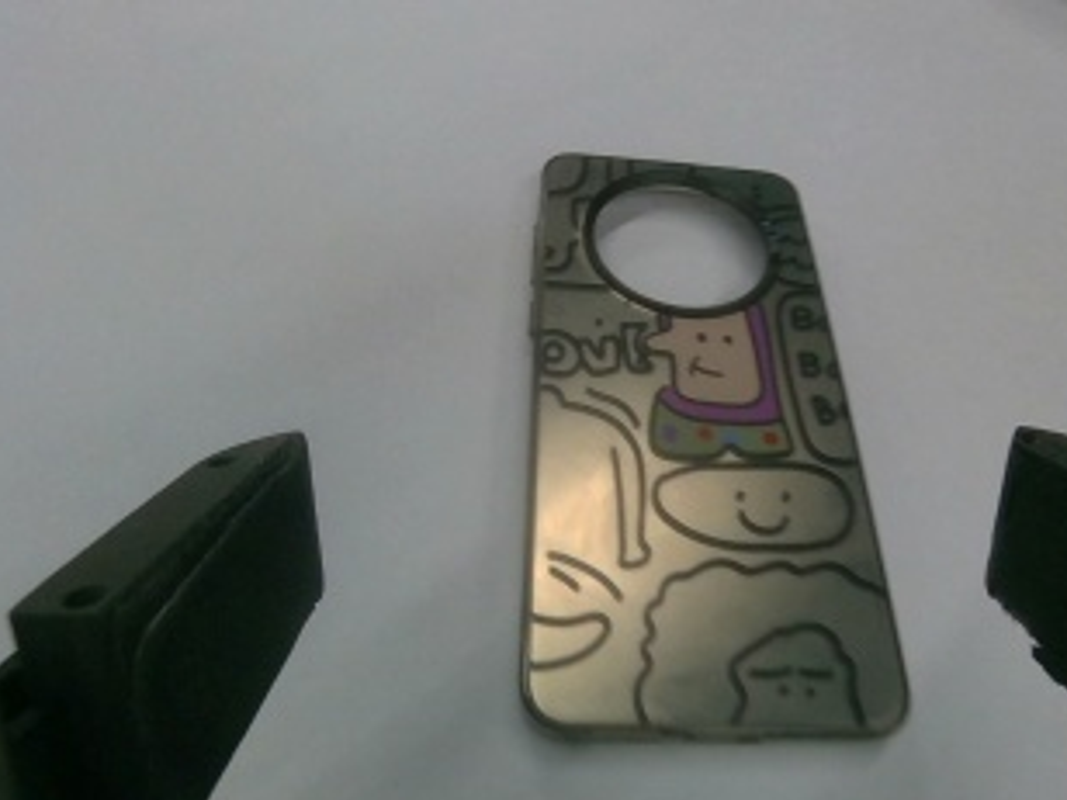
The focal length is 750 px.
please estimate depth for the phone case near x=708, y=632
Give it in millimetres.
Looks like 154 millimetres.
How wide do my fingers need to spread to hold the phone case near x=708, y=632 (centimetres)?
About 7.7 centimetres, judging by the image.
